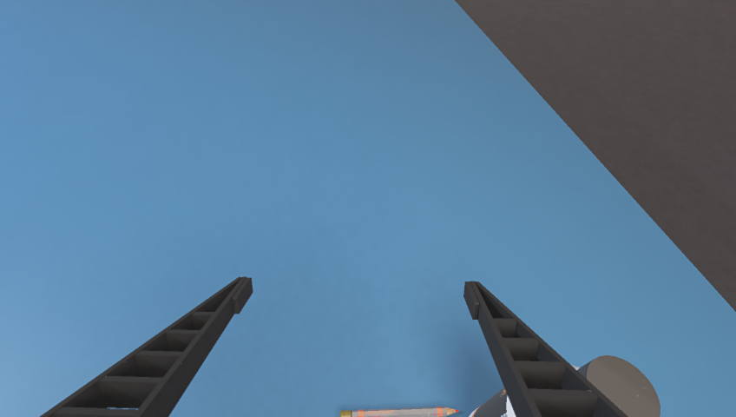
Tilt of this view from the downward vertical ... 41°
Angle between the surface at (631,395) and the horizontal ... 0°
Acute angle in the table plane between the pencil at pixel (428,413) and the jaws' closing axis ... 5°
